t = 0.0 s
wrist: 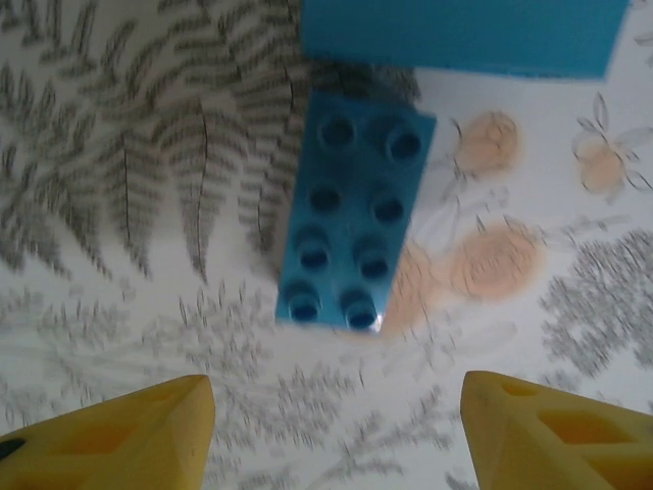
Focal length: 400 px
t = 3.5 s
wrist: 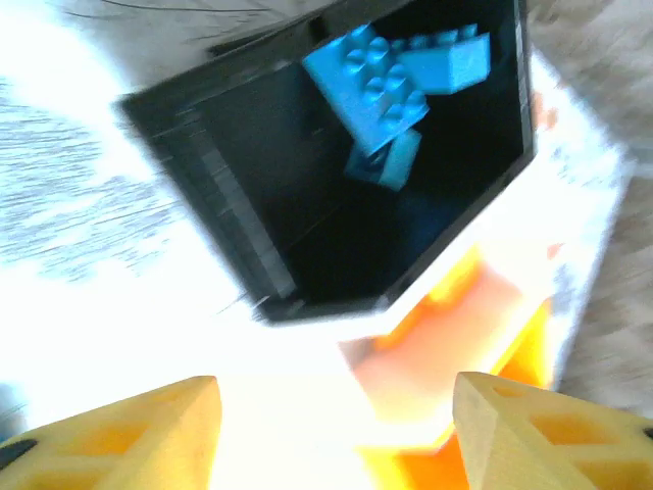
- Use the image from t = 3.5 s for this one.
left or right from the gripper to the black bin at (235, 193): Left
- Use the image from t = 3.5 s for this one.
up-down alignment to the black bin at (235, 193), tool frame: 0.9 inches up
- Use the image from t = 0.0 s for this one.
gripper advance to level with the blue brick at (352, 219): 1.0 inches
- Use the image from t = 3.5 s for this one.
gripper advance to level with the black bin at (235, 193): 3.2 inches
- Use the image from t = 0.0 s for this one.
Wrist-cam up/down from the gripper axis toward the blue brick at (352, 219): Up
